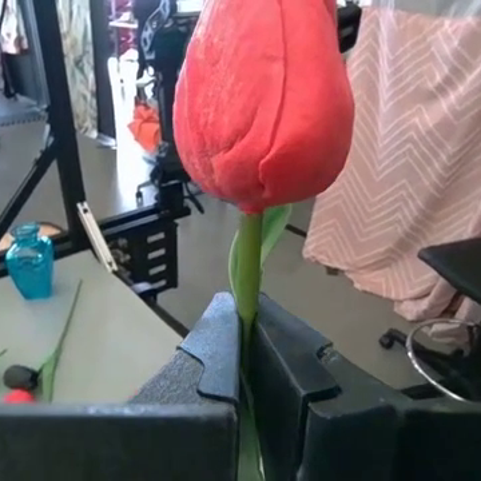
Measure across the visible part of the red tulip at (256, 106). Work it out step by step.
Physical size: about 3.7 cm
Endpoints: (174, 106), (353, 106)
Apparent size = 353 - 174 = 179 px
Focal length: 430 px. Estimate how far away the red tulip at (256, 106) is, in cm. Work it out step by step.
Distance = focal length * physical size / apparent size = 430 * 3.7 / 179 = 8.9 cm
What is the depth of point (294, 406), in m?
0.07
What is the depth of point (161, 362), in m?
0.61
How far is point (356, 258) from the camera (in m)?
2.24
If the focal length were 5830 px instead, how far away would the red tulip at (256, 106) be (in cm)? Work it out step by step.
Distance = focal length * physical size / apparent size = 5830 * 3.7 / 179 = 120.5 cm
